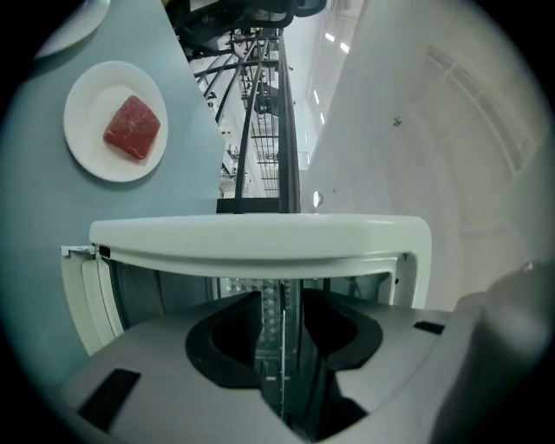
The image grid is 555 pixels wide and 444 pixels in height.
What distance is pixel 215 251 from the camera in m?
0.048

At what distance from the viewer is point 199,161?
255 mm

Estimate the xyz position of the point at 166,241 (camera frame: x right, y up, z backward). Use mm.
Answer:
(-50, -7, -47)

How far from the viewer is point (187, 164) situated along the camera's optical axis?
213mm

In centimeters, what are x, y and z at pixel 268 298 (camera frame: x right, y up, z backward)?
(-2.8, -17.2, -28.5)

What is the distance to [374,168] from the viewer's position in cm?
265.0

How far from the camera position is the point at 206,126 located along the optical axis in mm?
257

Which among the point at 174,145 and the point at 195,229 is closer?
the point at 195,229

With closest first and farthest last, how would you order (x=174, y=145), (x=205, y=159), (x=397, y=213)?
(x=174, y=145) → (x=205, y=159) → (x=397, y=213)

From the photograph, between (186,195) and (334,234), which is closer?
(334,234)

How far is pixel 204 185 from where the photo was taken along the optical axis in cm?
28.6

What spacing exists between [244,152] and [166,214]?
1.544 ft

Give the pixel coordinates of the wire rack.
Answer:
[282, 372]

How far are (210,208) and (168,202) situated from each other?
15.2cm

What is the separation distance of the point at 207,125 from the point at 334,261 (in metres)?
0.399

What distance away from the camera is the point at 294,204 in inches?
18.58

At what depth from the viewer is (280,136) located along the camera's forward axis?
51.8 cm

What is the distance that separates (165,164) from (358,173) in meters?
4.002
